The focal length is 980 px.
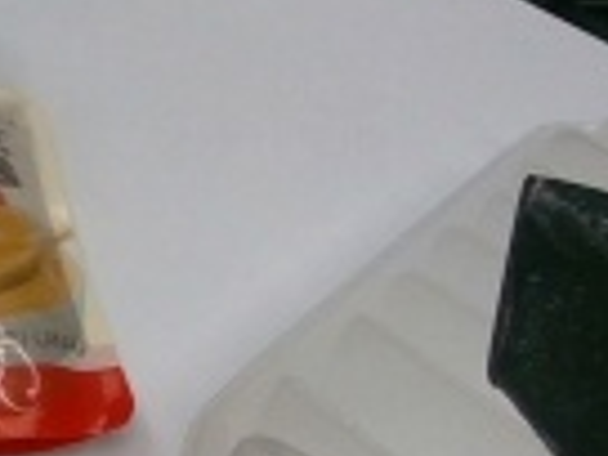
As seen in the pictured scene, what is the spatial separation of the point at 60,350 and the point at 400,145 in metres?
0.196

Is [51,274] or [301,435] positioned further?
[51,274]

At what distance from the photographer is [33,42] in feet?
1.304

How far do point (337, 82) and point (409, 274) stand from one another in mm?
189

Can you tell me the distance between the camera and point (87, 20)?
423mm

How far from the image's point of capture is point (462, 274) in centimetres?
27.1

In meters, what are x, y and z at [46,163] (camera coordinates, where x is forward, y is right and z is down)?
(0.331, -0.089, -0.023)

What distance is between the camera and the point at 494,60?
0.493 meters

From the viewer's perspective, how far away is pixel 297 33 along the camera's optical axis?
463 millimetres

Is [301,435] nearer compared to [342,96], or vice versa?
[301,435]

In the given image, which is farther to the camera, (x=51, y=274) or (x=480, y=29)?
(x=480, y=29)

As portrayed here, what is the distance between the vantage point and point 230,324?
313 millimetres

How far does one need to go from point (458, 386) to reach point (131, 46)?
0.779 ft

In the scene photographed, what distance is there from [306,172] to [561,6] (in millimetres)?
1791

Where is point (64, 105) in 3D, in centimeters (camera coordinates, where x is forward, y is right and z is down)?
(37.3, -9.3, -4.8)

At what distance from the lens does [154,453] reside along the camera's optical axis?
268 millimetres

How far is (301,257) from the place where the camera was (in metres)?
0.347

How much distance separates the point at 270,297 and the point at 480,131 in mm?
155

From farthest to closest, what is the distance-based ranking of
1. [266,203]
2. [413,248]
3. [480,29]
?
1. [480,29]
2. [266,203]
3. [413,248]

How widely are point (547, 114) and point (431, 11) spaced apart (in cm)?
8.8

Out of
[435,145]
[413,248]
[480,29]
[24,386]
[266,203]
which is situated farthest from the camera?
[480,29]

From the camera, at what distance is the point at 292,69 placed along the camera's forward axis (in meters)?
0.437

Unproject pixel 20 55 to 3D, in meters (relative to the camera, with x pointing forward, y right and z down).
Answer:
(0.388, -0.116, -0.071)
